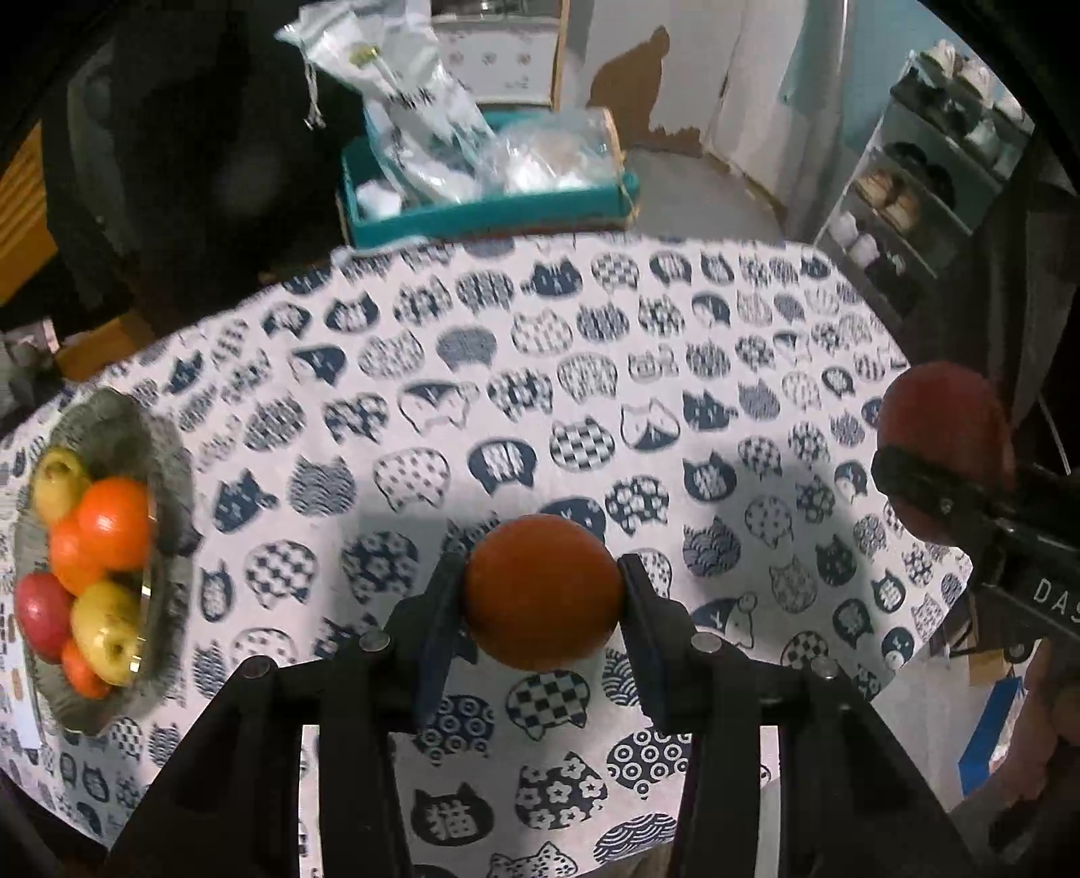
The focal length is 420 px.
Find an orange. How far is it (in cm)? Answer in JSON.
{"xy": [541, 580], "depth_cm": 9.6}
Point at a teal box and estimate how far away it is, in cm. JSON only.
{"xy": [605, 205], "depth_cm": 43.2}
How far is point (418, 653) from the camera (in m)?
0.071
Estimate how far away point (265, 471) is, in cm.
19.3
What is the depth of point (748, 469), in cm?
25.4
